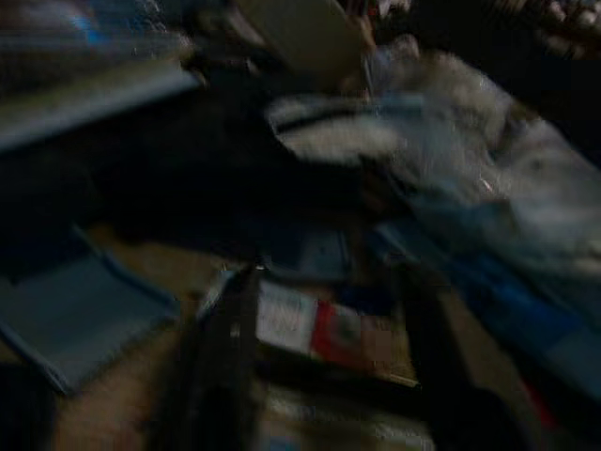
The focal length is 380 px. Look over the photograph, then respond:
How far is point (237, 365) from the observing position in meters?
0.07

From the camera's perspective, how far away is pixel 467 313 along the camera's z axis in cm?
8.1

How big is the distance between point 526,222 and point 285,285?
4.02 inches

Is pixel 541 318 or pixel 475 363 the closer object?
pixel 475 363

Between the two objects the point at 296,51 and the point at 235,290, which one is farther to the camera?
the point at 296,51

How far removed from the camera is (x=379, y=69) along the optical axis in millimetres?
197

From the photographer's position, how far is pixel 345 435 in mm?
123

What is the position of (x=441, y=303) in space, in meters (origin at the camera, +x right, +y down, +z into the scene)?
(0.030, 0.018, 0.082)

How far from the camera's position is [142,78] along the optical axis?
18.2cm

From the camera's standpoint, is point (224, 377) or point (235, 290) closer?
point (224, 377)

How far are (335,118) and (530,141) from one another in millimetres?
85

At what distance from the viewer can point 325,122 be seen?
0.17m

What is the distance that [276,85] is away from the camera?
18.2 centimetres

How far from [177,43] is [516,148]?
19.5 cm

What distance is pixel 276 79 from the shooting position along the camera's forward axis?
18.5 cm

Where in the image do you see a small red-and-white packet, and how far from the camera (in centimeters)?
[318,331], 13.5 centimeters

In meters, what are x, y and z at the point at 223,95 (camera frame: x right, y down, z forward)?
(-0.035, -0.055, 0.174)

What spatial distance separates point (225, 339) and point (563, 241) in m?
0.14
